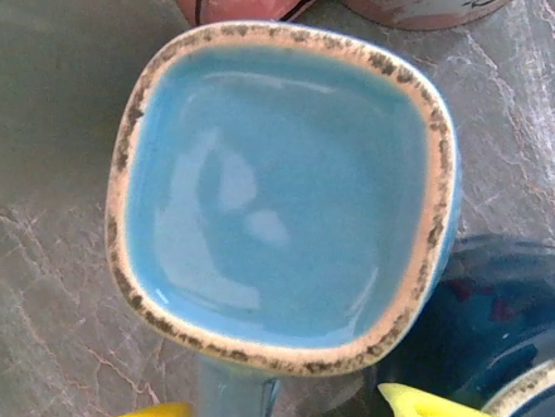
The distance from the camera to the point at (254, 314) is 7.3 centimeters.
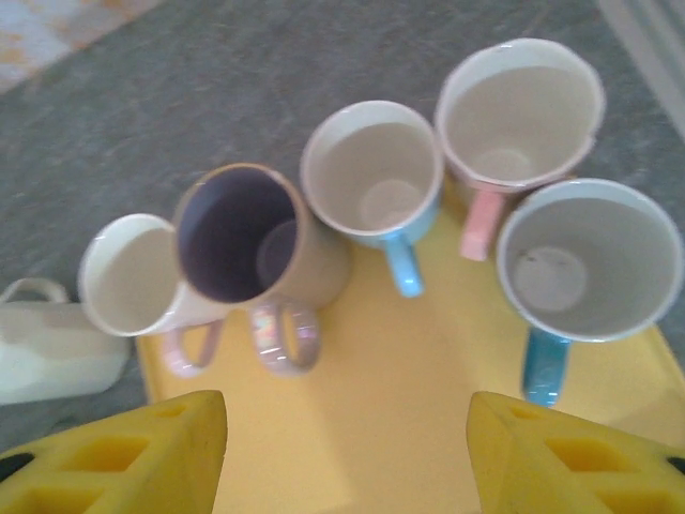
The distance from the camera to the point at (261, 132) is 39.5 centimeters.
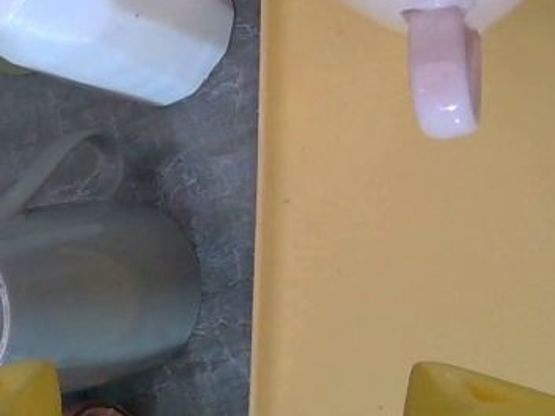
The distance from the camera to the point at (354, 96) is 25.7 centimeters.
